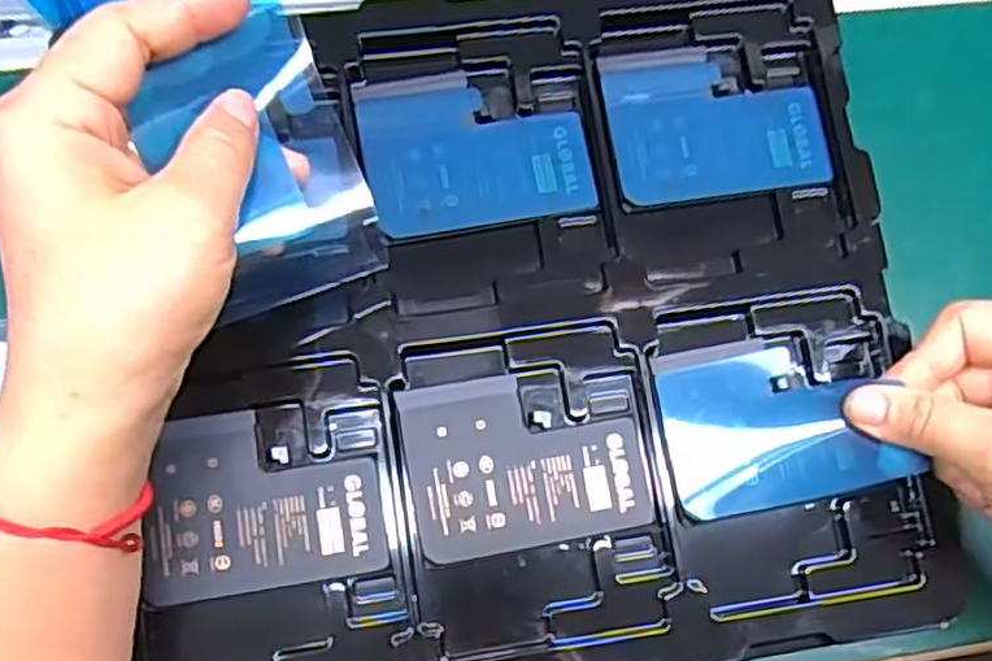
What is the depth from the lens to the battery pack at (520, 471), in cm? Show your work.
Edges: (406, 479), (639, 436)
Real size across the view ≈ 9.0 cm
Size in the image = sqrt((639 - 406)^2 + (479 - 436)^2) = 237 px
Focal length ≈ 830 px
Depth = focal length * real size / size in the image = 830 * 9.0 / 237 = 31.5 cm
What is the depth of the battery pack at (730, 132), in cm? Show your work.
Edges: (608, 129), (823, 129)
Real size across the view ≈ 9.0 cm
Size in the image = 823 - 608 = 215 px
Depth = focal length * real size / size in the image = 830 * 9.0 / 215 = 34.7 cm
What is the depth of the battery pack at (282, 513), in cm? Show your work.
Edges: (146, 521), (385, 521)
Real size across the view ≈ 8.8 cm
Size in the image = 385 - 146 = 239 px
Depth = focal length * real size / size in the image = 830 * 8.8 / 239 = 30.6 cm
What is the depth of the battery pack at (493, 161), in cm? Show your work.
Edges: (364, 167), (584, 132)
Real size across the view ≈ 9.0 cm
Size in the image = sqrt((584 - 364)^2 + (167 - 132)^2) = 223 px
Depth = focal length * real size / size in the image = 830 * 9.0 / 223 = 33.5 cm
